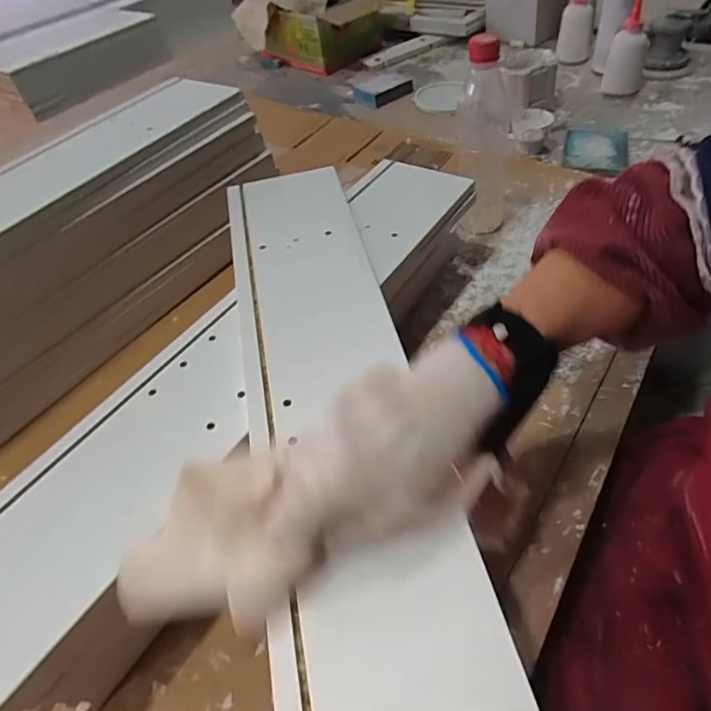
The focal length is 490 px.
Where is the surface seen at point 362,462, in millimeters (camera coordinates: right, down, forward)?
(5, 54, 249)

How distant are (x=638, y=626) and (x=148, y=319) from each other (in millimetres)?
563

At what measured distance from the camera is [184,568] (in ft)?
0.893

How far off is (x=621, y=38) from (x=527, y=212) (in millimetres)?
430

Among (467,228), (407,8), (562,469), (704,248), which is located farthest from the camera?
(407,8)

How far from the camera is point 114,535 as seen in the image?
0.346 m

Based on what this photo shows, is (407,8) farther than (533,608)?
Yes

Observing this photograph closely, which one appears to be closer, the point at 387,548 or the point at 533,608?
the point at 387,548

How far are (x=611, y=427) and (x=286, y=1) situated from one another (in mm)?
1012

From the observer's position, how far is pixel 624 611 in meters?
0.316

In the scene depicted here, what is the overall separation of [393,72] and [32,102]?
45.40 inches

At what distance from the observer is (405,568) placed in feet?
0.889

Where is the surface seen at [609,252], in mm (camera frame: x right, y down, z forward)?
(144, -58, 266)

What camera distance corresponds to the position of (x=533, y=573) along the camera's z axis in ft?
1.209

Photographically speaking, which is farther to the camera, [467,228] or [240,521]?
[467,228]

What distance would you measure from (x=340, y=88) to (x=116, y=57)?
861mm

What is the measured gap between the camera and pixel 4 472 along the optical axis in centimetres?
51.6

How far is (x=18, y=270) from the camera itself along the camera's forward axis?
0.521 meters

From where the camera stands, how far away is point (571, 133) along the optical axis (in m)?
0.775

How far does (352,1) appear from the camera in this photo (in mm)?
1038

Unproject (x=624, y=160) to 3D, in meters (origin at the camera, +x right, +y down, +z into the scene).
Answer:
(0.406, -0.292, 0.705)

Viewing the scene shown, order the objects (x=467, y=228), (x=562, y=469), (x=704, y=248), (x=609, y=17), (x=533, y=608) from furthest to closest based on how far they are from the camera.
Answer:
1. (x=609, y=17)
2. (x=467, y=228)
3. (x=562, y=469)
4. (x=533, y=608)
5. (x=704, y=248)

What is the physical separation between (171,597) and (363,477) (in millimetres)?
122
